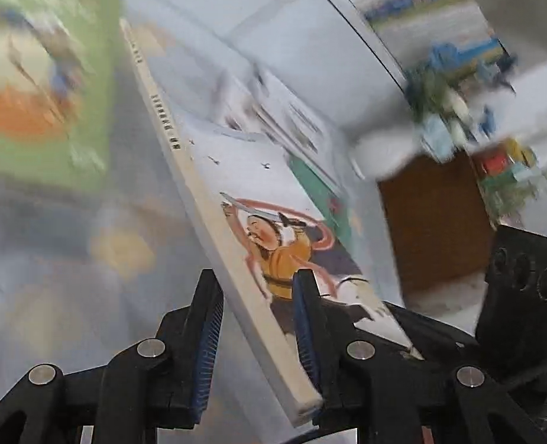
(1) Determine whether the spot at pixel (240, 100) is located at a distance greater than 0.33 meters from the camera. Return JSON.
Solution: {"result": true}
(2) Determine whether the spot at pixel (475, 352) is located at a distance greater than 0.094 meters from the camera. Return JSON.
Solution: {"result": true}
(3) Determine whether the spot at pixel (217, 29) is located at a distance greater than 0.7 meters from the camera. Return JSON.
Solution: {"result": false}
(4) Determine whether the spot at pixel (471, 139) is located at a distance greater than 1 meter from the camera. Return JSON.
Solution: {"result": false}
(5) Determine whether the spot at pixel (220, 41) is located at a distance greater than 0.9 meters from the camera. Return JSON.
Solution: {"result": false}
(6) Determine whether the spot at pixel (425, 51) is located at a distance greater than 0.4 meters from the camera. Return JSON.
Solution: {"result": true}
